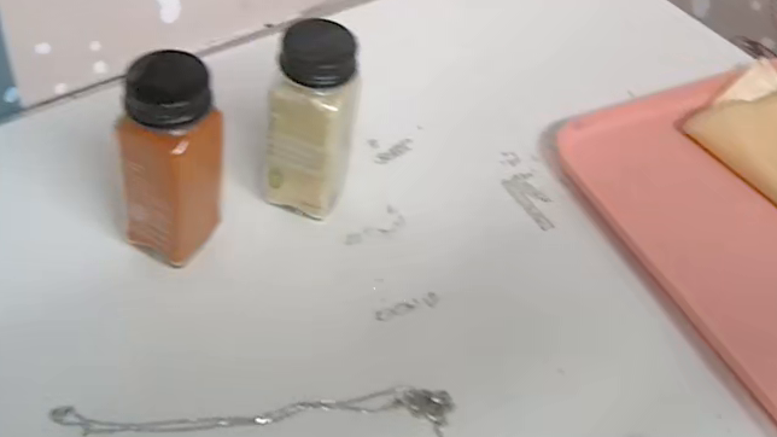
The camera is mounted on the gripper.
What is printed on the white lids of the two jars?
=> The lids of the two jars are black, not white.
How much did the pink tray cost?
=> Can't tell from the photo
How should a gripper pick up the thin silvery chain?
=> Pinch gently and lift slowly
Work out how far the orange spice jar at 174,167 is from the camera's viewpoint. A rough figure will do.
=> Approx. 398 millimetres.
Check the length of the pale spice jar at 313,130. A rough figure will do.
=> Approx. 111 millimetres.
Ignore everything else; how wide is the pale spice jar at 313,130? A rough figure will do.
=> Approx. 48 millimetres.
